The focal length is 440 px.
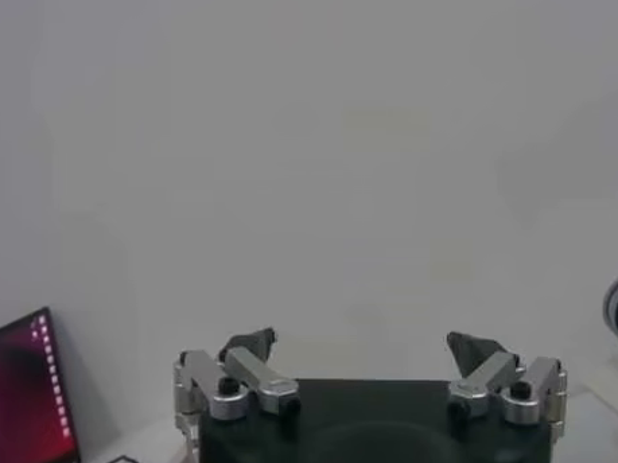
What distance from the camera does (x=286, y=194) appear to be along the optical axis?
68.2cm

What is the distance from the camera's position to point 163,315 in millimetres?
735

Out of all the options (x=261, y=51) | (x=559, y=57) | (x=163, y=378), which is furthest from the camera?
(x=163, y=378)

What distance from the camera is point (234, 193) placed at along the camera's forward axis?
0.70 m

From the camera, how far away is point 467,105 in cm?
61.3

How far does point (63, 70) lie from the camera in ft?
2.41

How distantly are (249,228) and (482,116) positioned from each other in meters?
0.38

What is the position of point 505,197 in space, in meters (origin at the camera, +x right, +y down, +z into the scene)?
(0.284, -0.050, 0.616)

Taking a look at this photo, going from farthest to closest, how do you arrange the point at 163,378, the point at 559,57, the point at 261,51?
1. the point at 163,378
2. the point at 261,51
3. the point at 559,57

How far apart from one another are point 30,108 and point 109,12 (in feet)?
0.67

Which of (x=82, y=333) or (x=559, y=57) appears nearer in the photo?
(x=559, y=57)

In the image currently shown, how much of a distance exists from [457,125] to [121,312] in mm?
604

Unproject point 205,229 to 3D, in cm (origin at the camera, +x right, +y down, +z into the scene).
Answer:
(-16.1, -0.3, 71.2)

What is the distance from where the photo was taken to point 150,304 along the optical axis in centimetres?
73.8

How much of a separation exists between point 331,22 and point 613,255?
0.52m

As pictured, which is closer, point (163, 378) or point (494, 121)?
point (494, 121)

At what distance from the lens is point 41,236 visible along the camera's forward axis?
768 mm

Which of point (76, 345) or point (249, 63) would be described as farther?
point (76, 345)

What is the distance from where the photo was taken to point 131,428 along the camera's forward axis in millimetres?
755

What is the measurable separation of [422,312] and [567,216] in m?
0.25

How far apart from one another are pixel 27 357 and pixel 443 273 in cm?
68.1

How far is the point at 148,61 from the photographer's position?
706 mm

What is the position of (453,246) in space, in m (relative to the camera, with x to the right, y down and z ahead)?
(0.213, 0.023, 0.639)
